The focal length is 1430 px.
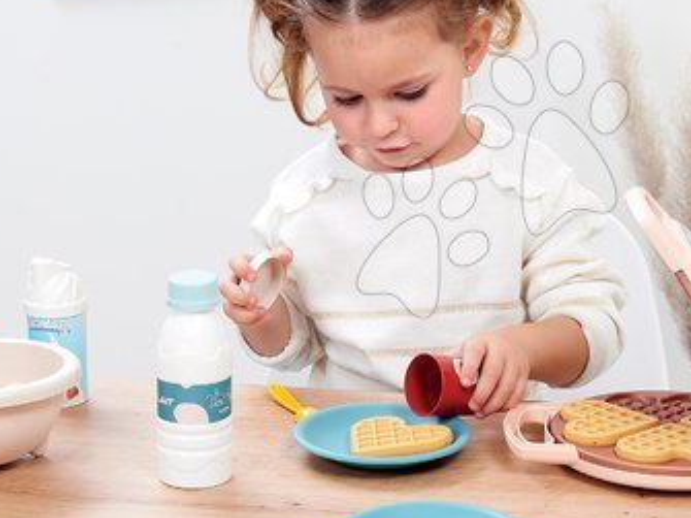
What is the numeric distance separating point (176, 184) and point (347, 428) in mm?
1729

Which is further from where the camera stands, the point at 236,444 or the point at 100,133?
the point at 100,133

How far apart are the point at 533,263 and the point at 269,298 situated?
13.3 inches

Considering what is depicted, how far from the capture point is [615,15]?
2.71 meters

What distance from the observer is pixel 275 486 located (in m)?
1.25

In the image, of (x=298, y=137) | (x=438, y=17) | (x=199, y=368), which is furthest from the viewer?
(x=298, y=137)

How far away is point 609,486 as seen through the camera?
3.99ft

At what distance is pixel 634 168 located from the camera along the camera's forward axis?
228 centimetres

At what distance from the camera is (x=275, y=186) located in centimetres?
179

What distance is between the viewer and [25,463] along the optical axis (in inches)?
52.1

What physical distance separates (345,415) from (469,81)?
1.37 feet

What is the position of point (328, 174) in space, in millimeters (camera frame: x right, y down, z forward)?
(-19, -100, 1704)

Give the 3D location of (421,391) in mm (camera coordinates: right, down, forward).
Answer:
(73, 126, 1368)

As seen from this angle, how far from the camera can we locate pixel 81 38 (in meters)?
3.01

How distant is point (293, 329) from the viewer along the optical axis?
1703 mm

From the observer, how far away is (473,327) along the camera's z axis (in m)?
1.67

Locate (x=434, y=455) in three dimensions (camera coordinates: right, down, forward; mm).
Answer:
(77, 171, 1251)

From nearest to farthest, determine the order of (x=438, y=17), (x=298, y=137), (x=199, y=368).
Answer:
1. (x=199, y=368)
2. (x=438, y=17)
3. (x=298, y=137)

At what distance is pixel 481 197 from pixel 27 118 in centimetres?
163

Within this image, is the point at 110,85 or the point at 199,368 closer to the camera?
the point at 199,368

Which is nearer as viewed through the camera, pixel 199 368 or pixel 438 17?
pixel 199 368

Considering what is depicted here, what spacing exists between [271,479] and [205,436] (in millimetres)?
75

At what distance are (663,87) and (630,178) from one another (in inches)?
17.0
